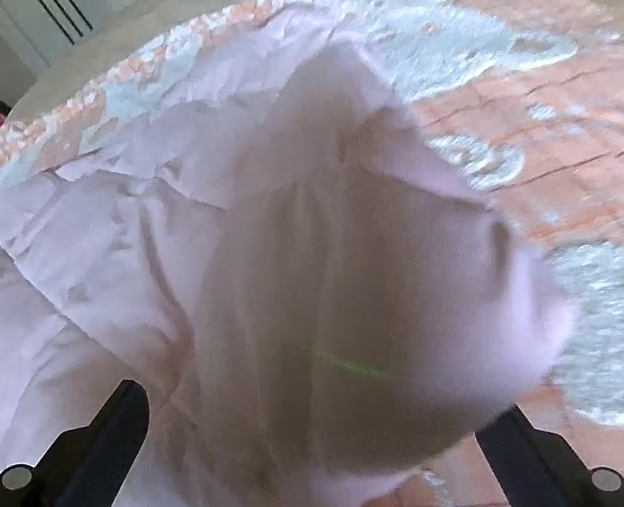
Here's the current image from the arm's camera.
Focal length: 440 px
### What's the camera's distance to point (569, 269) in centimetres?
Approximately 17.6 centimetres.

### Less than 7 centimetres from the camera: is that where point (573, 364) is? Yes or no?
No.

### Depth reading at point (450, 10) in centimetres?
Approximately 37.6 centimetres.

### In this picture, how far from the camera is point (423, 38) in centimetres?
Approximately 35.7 centimetres.

